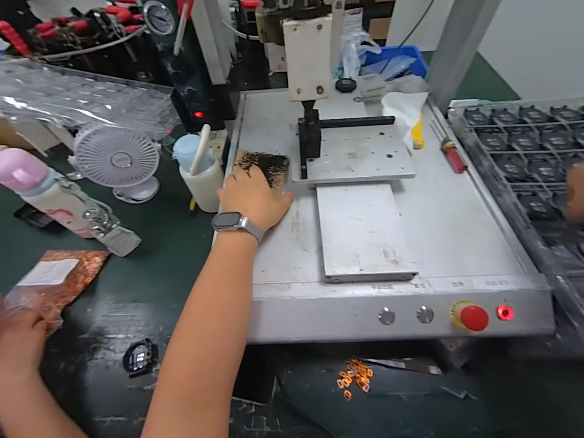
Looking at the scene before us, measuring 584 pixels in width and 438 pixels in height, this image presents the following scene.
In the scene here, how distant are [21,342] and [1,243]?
613 millimetres

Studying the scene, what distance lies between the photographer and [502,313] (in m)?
0.316

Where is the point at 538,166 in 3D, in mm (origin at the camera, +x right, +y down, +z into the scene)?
(413, -88, 412)

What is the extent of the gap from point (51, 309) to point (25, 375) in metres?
0.116

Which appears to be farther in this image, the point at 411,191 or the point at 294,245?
the point at 411,191

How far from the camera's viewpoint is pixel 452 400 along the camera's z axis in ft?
1.226

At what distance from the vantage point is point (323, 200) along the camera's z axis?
391 millimetres

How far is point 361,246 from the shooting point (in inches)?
13.51

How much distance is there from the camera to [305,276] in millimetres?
345

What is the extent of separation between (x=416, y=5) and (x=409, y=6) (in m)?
0.028

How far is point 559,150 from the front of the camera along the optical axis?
41.9 cm

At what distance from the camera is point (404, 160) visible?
0.406m

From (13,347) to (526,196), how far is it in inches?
32.07

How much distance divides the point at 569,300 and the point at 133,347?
638mm

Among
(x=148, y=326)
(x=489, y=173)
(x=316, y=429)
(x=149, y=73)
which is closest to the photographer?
(x=316, y=429)

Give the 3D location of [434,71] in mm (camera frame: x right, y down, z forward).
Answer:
(319, -332, 552)

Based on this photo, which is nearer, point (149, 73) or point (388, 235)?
point (388, 235)

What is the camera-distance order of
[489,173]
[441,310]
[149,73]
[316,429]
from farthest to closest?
[149,73] > [489,173] > [316,429] > [441,310]

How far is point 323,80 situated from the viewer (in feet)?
1.066

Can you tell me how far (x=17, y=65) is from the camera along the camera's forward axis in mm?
565

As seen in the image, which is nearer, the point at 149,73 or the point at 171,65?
the point at 171,65

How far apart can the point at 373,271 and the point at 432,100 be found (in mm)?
463

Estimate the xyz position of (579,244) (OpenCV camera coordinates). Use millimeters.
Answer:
(390, 34, 334)
